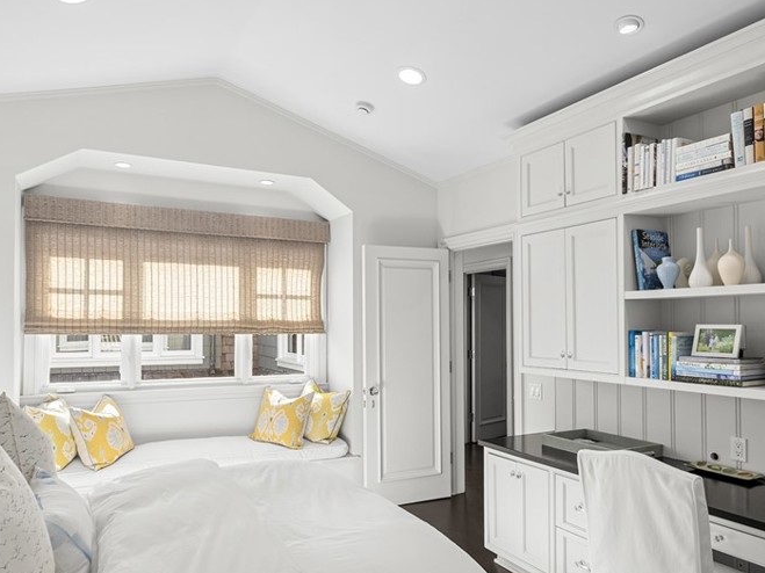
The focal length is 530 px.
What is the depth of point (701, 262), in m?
2.488
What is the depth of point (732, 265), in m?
2.318
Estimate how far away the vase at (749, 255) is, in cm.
246.2
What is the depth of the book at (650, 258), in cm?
276.0
